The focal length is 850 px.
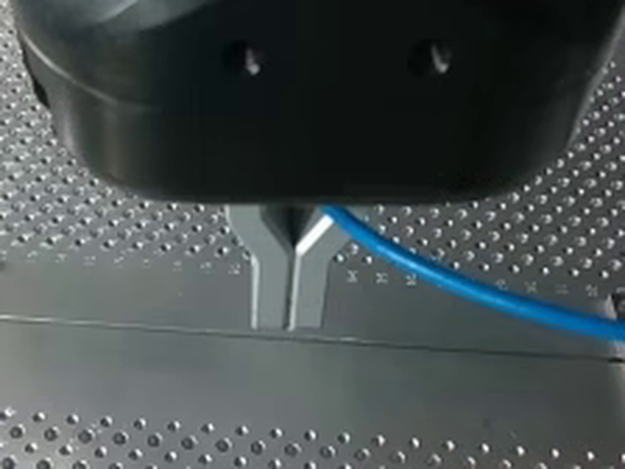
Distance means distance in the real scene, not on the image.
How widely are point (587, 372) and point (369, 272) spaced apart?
0.149 metres

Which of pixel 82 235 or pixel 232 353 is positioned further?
pixel 82 235

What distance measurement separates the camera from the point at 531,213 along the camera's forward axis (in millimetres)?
638

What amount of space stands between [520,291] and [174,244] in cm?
23.7

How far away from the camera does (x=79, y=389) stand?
497mm

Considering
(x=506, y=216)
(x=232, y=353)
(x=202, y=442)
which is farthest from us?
(x=506, y=216)

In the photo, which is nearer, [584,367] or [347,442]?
[347,442]

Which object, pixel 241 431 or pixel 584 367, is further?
pixel 584 367

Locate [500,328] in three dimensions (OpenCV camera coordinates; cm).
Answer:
(12.1, 6.1, 56.3)

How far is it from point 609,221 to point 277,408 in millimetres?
293

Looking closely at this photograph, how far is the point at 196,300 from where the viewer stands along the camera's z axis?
553 millimetres

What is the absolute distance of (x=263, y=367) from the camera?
522 millimetres

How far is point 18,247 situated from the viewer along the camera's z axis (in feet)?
1.866

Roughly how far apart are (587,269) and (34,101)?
437 millimetres

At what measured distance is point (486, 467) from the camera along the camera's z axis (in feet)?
1.616

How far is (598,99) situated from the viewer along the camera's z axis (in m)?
0.737

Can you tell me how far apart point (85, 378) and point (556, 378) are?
290 mm

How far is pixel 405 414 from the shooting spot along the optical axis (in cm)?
51.0

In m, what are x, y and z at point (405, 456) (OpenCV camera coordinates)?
(0.054, 0.128, 0.492)

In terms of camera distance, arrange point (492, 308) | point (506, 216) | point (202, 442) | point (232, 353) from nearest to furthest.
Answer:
1. point (202, 442)
2. point (232, 353)
3. point (492, 308)
4. point (506, 216)

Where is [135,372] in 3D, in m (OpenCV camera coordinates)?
(-0.108, 0.085, 0.510)

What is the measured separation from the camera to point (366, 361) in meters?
0.534
